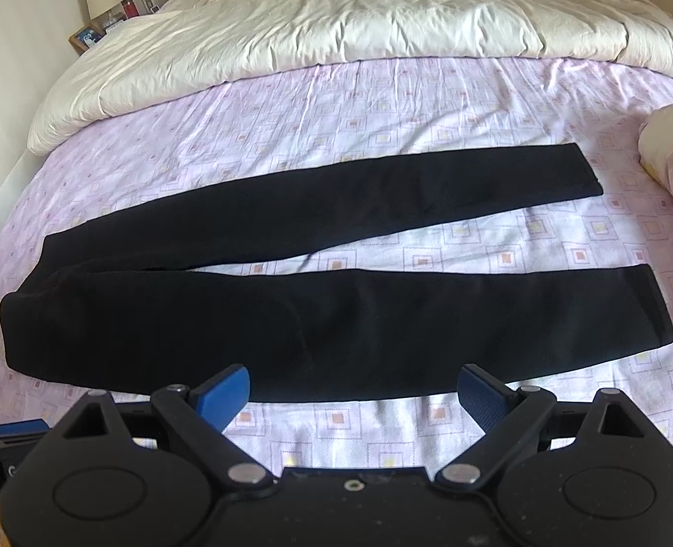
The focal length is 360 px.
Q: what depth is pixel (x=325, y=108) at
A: 53.7cm
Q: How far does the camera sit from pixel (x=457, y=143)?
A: 43.3cm
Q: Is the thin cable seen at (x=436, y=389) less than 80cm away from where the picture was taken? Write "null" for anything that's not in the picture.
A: null
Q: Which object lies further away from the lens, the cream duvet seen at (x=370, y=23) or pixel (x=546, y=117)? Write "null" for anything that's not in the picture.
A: the cream duvet seen at (x=370, y=23)
